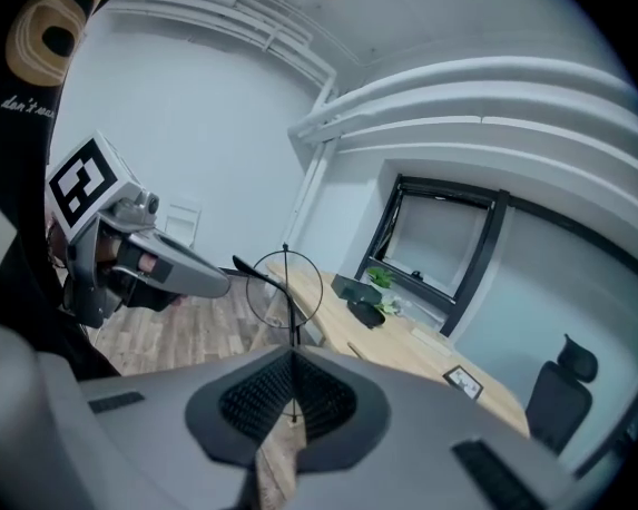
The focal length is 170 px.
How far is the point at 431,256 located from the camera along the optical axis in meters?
1.350

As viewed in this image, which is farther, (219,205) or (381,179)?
(219,205)

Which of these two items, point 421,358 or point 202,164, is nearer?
point 421,358

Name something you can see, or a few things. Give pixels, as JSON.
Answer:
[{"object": "case", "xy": [367, 312]}]

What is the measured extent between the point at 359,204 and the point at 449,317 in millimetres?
1144

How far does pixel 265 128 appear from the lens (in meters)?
1.582

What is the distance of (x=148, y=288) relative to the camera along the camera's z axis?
0.385ft

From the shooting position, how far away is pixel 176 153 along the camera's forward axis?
3.939 ft

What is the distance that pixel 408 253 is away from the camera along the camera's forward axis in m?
1.518

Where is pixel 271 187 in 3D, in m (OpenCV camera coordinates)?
(-0.546, -0.795, 1.850)

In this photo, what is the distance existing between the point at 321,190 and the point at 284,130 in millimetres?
839

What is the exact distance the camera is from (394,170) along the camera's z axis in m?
1.443

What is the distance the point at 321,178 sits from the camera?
5.690 ft

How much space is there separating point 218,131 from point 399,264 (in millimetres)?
2262

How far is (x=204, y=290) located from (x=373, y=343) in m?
0.554

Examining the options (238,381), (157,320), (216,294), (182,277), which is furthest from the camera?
(157,320)

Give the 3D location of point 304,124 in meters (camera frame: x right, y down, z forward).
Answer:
(-0.120, -1.372, 1.522)

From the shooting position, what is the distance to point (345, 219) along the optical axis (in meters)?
1.558
